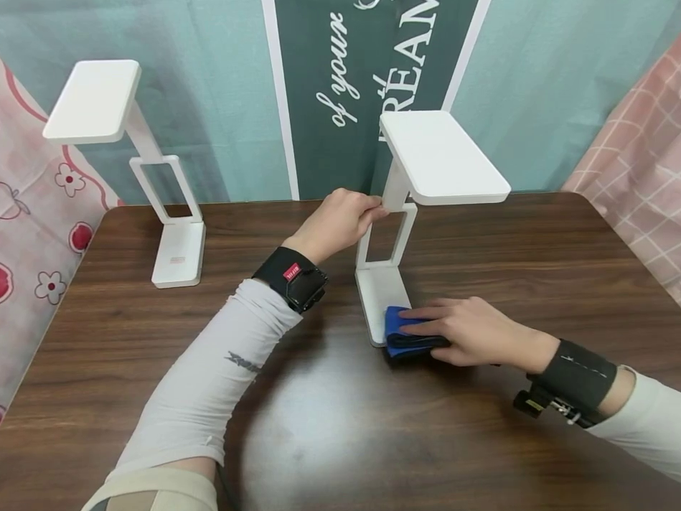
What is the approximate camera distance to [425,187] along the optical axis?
0.810 ft

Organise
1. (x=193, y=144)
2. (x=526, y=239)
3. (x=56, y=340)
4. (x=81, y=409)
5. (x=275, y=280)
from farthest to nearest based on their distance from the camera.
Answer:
1. (x=526, y=239)
2. (x=193, y=144)
3. (x=56, y=340)
4. (x=81, y=409)
5. (x=275, y=280)

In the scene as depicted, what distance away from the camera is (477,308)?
408 millimetres

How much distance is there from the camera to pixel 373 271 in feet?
1.803

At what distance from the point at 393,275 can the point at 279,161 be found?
30.8cm

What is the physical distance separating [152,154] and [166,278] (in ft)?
0.697

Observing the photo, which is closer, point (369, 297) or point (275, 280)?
point (275, 280)

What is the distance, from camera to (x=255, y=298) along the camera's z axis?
1.097 feet

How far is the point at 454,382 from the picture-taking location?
0.470 meters

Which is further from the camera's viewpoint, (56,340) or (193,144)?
(193,144)

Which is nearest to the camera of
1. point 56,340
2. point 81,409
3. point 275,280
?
point 275,280

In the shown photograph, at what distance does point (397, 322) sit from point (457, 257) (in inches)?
8.55

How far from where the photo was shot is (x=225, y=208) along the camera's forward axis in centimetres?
69.1

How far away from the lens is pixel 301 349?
0.490m

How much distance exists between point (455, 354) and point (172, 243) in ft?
1.592

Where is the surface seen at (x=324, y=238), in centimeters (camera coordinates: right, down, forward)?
(-1.8, -2.2, 38.1)

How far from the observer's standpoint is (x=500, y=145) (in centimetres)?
64.2

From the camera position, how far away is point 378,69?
458mm

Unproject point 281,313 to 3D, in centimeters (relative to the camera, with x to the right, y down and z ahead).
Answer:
(-6.2, 6.8, 34.7)

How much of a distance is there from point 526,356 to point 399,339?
0.457 feet

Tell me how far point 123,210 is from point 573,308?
2.758 ft

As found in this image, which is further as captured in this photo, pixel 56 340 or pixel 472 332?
pixel 56 340

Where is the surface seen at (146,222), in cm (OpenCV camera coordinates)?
(-38.2, -7.2, 63.0)
